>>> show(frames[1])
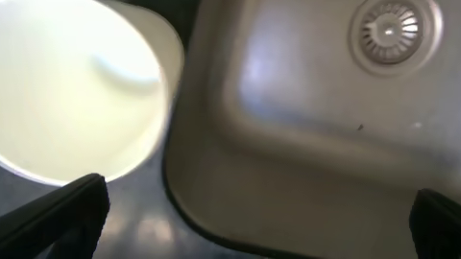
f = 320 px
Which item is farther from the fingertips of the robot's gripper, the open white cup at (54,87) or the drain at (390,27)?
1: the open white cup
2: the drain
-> 2
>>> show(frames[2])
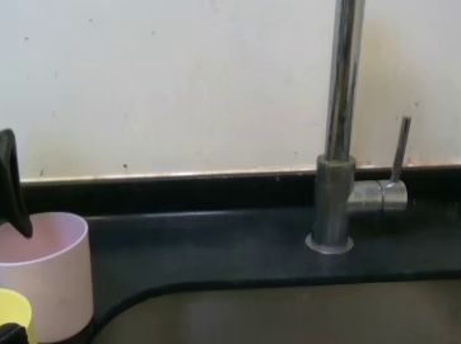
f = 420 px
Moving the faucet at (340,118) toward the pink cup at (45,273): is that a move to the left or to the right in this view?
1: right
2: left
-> 2
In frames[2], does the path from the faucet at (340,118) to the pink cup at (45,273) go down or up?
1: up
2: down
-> 2
